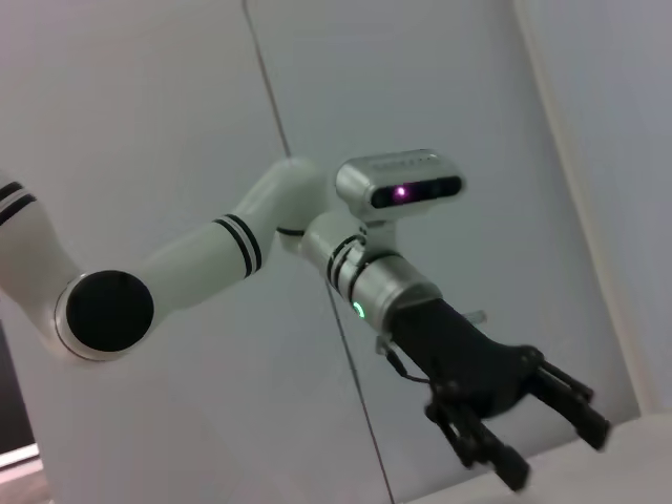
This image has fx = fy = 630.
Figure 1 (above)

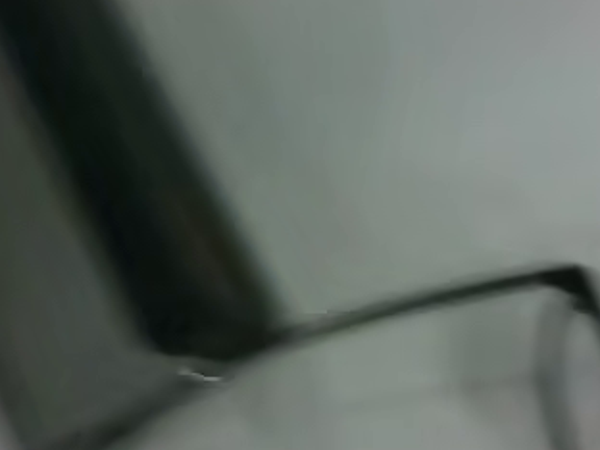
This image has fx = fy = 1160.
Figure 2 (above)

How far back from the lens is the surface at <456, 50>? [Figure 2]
Somewhere near 16.2 in.
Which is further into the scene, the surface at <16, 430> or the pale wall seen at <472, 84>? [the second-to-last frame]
The surface at <16, 430> is the farther one.
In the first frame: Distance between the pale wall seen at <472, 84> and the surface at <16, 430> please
That's roughly 164.6 in.
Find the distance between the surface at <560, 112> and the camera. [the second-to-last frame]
34.5 in, roughly.
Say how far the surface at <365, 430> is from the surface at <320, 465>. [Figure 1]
Close to 2.9 in.
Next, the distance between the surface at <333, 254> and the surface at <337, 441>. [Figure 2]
I'd say 2.4 in.
